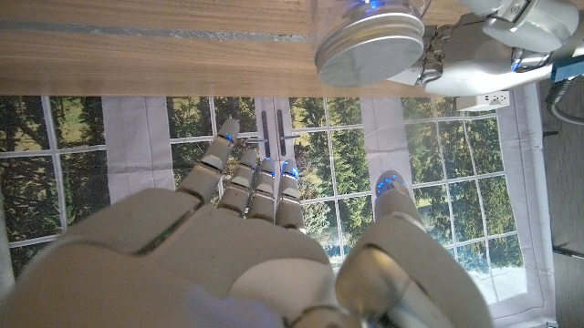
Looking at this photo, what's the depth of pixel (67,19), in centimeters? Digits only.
26.7

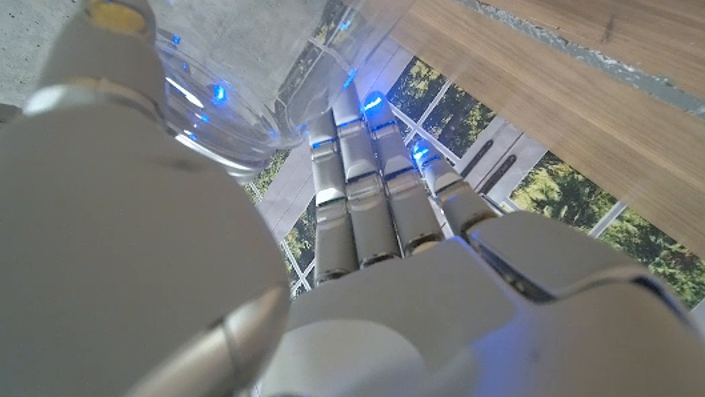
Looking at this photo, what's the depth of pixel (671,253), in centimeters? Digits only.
33.3

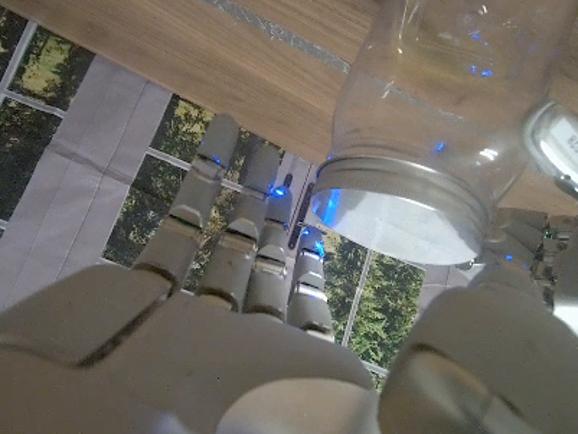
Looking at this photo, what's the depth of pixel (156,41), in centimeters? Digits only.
48.0

